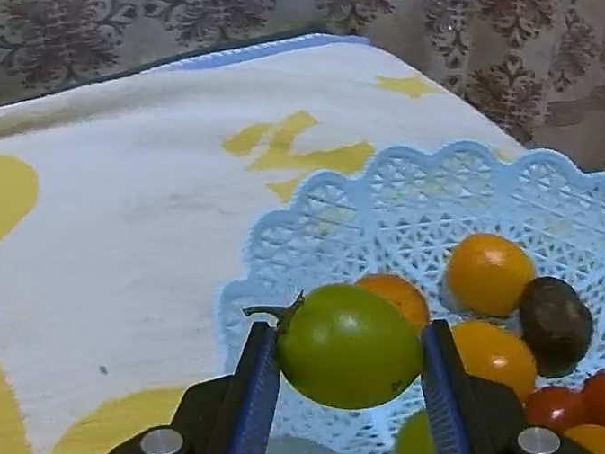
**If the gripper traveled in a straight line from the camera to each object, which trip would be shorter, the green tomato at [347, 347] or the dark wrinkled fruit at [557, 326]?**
The green tomato.

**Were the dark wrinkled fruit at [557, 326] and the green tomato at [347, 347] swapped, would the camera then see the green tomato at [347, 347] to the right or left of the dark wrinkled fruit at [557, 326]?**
Right.

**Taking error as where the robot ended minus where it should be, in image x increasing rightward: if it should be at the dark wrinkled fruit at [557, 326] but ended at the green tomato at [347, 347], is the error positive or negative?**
Negative.

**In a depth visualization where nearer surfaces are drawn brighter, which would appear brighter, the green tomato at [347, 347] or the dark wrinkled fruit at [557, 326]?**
The green tomato.

